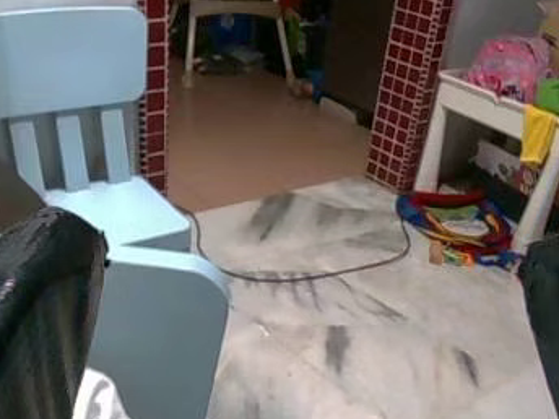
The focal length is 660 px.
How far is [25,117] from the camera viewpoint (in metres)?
1.221

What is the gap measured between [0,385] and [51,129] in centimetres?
127.9

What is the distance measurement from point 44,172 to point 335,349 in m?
0.688

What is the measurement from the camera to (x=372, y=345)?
139.3 cm

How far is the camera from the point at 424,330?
1.457 metres

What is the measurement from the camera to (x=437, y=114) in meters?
1.942

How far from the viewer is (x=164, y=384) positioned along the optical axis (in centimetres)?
50.2

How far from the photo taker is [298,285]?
5.117ft

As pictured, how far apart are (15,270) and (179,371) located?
1.461 ft

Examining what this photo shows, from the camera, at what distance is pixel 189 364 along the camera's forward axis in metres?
0.498

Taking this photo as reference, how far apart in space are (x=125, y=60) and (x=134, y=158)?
0.213m

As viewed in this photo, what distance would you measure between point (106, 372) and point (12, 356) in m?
0.458

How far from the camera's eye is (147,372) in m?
0.499

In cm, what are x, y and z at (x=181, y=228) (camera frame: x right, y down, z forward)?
(-18.1, 3.5, 119.6)

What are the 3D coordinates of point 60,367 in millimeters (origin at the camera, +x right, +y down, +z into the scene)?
(-27, 20, 80)

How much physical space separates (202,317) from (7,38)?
881 millimetres

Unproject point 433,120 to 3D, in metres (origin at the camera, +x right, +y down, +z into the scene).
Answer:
(0.446, -0.257, 1.956)

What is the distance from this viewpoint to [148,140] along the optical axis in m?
1.428
